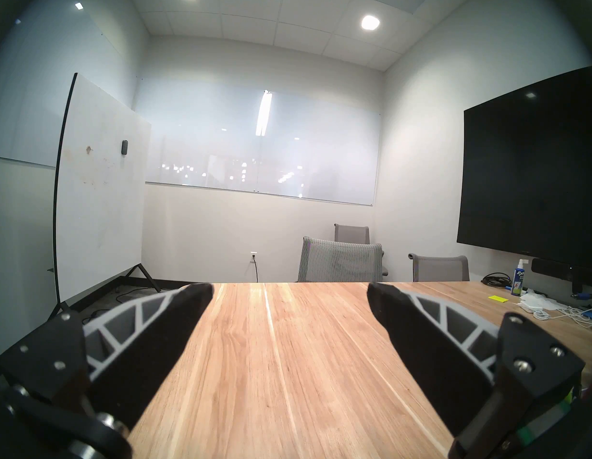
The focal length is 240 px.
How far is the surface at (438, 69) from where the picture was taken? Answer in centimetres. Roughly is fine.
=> 191cm.
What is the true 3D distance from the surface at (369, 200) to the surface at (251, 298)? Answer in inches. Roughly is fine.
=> 99in.
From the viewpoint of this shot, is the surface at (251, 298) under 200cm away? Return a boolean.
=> True
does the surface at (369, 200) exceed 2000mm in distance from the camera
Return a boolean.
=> True
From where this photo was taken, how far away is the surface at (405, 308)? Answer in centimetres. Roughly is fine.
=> 8cm.
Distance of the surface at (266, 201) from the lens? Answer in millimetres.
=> 2751mm.
